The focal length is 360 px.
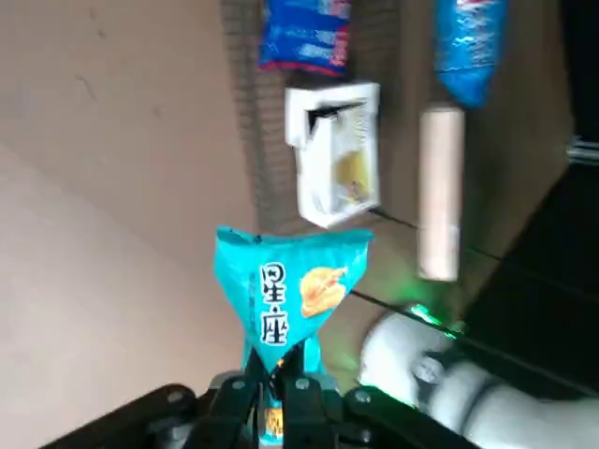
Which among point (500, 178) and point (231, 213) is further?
point (500, 178)

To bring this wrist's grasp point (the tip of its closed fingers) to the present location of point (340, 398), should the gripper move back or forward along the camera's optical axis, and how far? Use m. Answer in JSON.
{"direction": "back", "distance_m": 0.046}

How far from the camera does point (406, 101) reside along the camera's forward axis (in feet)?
1.718

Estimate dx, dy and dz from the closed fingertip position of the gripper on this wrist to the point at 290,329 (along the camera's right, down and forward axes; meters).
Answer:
(0.005, -0.019, -0.031)

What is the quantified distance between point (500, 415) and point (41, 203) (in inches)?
23.15

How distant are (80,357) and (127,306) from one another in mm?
71

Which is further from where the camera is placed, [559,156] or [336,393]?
[559,156]

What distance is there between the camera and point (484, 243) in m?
0.785

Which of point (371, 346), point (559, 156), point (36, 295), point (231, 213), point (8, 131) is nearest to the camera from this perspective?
point (8, 131)

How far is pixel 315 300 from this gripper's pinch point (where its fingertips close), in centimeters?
4.2

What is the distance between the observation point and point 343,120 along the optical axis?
0.400 meters

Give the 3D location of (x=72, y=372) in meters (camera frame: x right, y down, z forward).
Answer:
(-0.242, 0.156, 0.381)

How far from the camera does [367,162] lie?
45.3cm

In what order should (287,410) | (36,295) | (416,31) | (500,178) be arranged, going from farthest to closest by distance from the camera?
1. (500,178)
2. (416,31)
3. (36,295)
4. (287,410)

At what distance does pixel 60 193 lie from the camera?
1.071ft

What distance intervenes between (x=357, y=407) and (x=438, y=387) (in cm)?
52.4

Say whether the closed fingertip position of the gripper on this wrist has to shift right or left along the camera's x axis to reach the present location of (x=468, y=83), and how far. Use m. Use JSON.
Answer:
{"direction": "right", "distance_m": 0.140}

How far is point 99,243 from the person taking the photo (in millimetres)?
357

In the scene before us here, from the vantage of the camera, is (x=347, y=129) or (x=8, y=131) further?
(x=347, y=129)

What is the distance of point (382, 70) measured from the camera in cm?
48.0

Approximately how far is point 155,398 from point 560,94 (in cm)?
95.3

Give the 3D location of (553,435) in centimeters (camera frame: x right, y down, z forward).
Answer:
(29.8, 24.8, 42.6)

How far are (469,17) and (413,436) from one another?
284 millimetres

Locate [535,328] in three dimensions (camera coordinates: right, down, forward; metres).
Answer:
(0.478, 0.209, 0.732)

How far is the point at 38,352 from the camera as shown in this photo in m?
0.357

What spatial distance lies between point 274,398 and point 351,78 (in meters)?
0.415

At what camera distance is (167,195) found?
38.0 centimetres
